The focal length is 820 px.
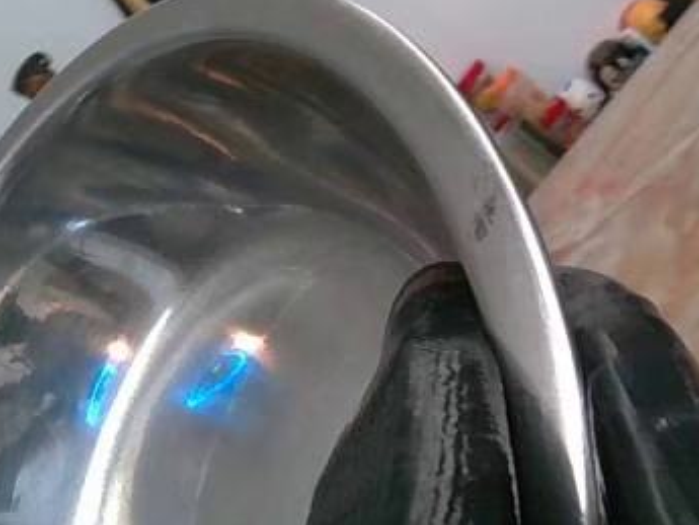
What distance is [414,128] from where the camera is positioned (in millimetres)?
86

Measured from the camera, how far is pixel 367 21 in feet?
0.32

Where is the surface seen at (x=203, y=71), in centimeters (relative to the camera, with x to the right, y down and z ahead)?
(-2.3, -3.1, 13.5)

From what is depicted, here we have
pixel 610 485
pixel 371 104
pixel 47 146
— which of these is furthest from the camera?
pixel 47 146

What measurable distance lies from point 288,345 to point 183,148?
0.04m

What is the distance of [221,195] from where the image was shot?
16.3 centimetres

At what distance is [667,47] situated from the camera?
959 millimetres

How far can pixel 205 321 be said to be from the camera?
0.17m

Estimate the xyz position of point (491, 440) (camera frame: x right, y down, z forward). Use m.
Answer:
(0.011, 0.013, 0.060)

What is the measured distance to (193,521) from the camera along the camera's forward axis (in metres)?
0.17

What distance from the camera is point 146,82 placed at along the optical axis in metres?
0.14

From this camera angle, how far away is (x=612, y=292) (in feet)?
0.24

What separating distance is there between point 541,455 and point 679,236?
572 mm

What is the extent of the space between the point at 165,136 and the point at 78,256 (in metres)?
0.04

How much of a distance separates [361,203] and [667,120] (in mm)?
735

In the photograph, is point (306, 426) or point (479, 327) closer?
point (479, 327)

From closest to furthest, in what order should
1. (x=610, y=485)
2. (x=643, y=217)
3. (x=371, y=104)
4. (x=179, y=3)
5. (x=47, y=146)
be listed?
1. (x=610, y=485)
2. (x=371, y=104)
3. (x=179, y=3)
4. (x=47, y=146)
5. (x=643, y=217)

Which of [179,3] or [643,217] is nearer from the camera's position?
[179,3]

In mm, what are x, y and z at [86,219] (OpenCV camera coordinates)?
(-54, -9, 176)

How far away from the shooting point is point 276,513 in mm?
149

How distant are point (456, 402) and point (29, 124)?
0.13 metres

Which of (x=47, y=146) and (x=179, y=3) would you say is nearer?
(x=179, y=3)

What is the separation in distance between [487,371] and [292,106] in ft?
0.24
